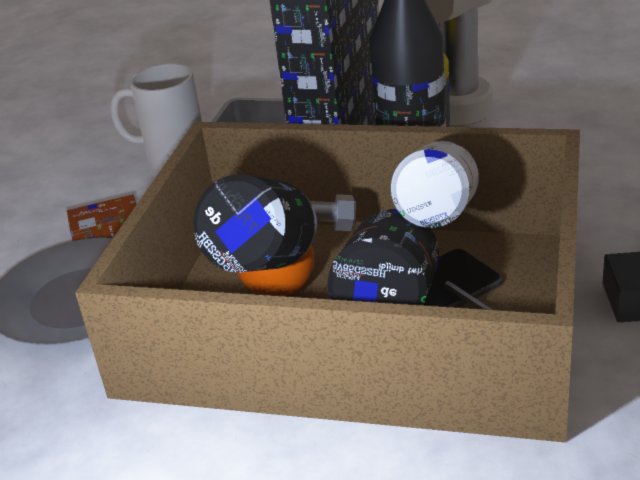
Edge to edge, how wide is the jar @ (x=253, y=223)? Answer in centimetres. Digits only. 7.9
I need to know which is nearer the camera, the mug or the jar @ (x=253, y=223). jar
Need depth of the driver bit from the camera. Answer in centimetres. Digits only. 91.7
